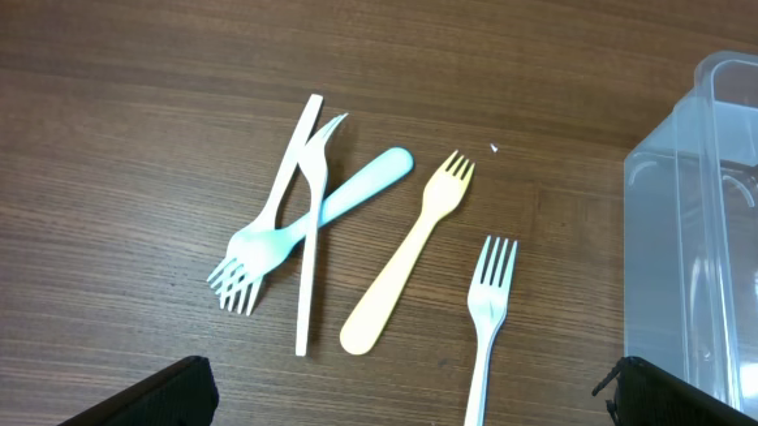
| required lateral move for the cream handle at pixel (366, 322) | left |
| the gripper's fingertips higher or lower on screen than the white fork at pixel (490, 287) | lower |
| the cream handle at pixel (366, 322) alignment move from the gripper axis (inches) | left 1.3 / down 3.8 |
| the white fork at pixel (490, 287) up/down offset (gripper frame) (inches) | down 3.4 |
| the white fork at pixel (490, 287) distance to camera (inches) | 11.1 |
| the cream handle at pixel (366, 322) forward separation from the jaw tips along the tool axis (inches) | 5.6 |
